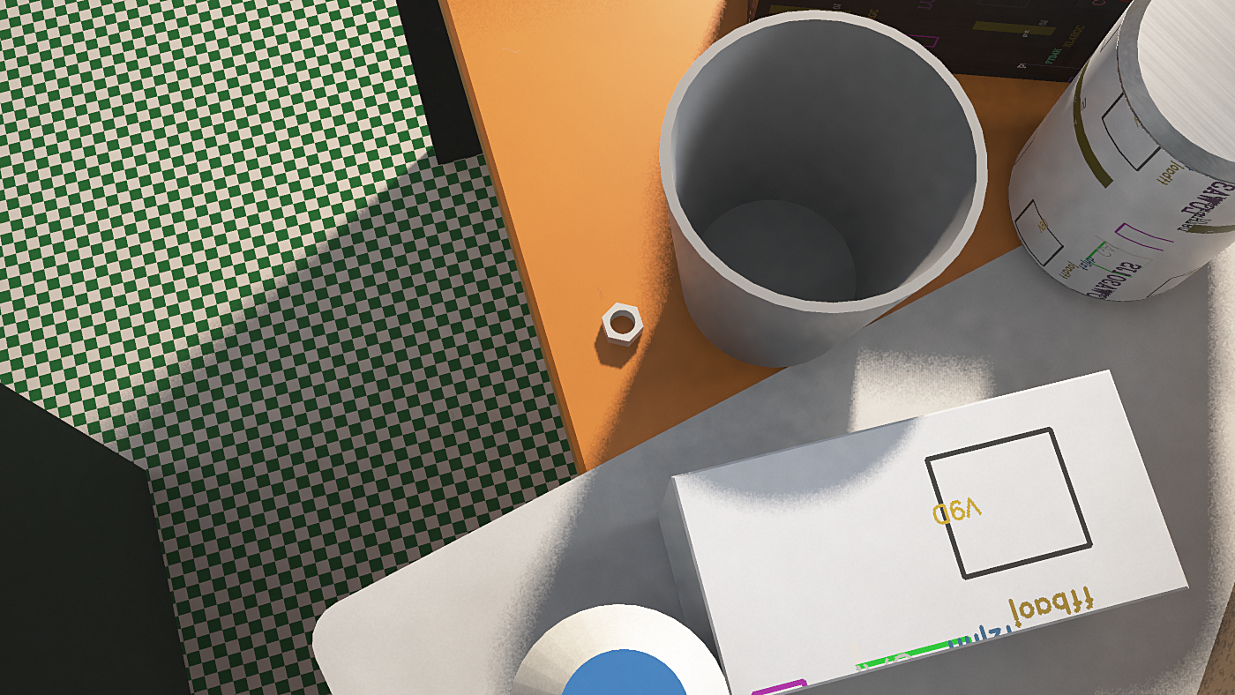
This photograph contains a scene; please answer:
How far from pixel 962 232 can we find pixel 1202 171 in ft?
0.232

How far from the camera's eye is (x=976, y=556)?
372 mm

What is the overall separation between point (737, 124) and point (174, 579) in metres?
0.876

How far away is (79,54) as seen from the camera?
1279 mm

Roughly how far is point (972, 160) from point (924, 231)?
36mm

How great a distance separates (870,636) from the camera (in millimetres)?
365

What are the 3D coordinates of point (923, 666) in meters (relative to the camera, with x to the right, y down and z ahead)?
(0.100, 0.104, 0.433)

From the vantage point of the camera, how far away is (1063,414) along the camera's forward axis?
1.259 feet

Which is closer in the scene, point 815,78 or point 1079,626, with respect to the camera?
point 815,78

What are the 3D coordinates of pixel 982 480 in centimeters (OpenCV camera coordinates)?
(10.4, 3.8, 37.8)

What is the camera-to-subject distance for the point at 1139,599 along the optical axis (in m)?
0.370

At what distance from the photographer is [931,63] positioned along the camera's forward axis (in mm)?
378

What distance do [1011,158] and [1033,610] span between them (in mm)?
187

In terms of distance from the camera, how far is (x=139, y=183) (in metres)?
1.243

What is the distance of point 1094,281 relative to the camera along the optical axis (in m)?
0.454

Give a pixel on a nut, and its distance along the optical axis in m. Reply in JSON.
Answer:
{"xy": [626, 312], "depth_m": 0.460}

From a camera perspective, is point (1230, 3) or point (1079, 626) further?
point (1079, 626)

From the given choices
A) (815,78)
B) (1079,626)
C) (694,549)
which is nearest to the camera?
(694,549)
